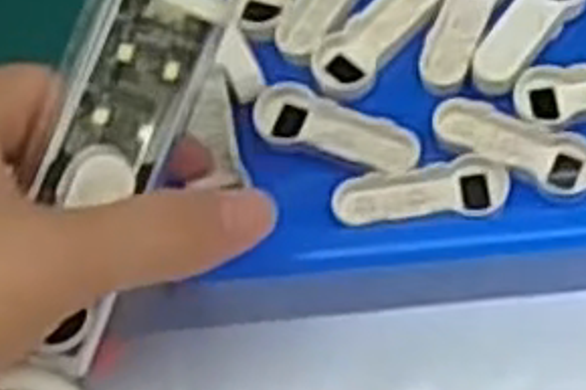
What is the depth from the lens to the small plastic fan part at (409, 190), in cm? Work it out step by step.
Opposite edges: (331, 199), (510, 184)
Real size across the line of sight ≈ 5.2 cm
Size in pixels = sqrt((510 - 331)^2 + (199 - 184)^2) = 180 px
Focal length ≈ 1290 px
Distance from the camera = focal length * real size / size in pixels = 1290 * 5.2 / 180 = 37.3 cm
